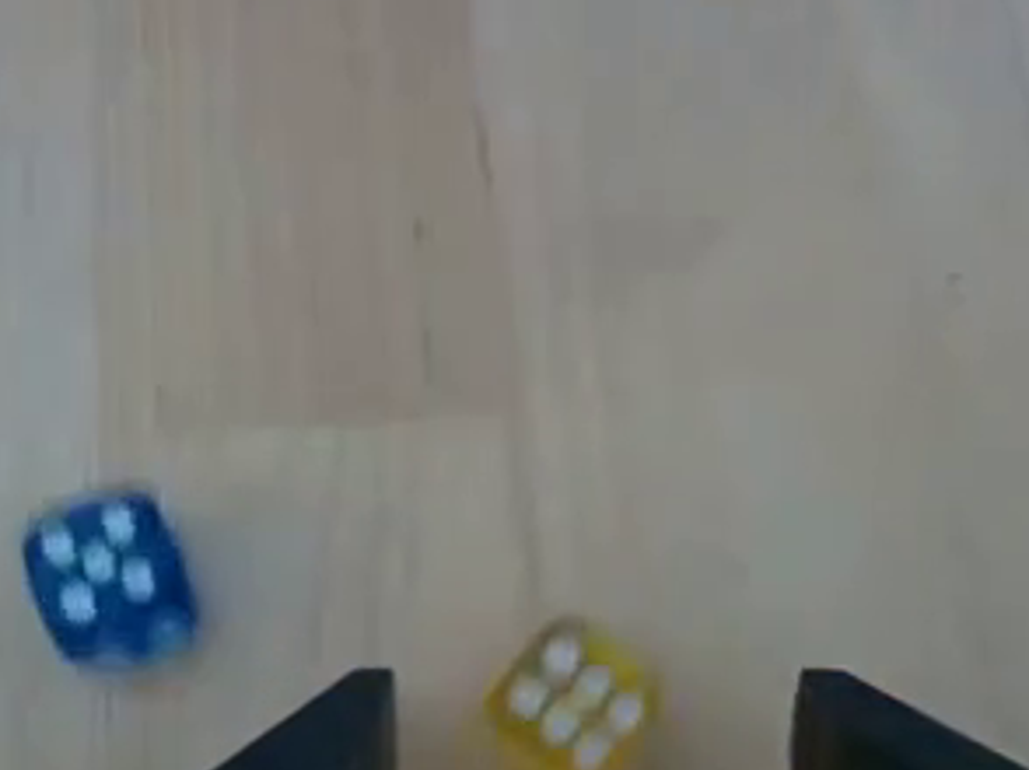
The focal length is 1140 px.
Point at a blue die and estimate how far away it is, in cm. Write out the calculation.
Location: (106, 575)
Edges: (81, 494), (138, 667)
Span in the image = sqrt((138 - 81)^2 + (667 - 494)^2) = 182 px
Physical span ≈ 1.9 cm
Distance from the camera = focal length * physical span / span in the image = 1140 * 1.9 / 182 = 11.9 cm
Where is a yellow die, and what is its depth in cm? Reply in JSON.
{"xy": [568, 712], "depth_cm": 11.3}
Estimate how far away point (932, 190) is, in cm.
14.9
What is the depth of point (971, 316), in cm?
14.4
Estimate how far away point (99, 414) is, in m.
0.13
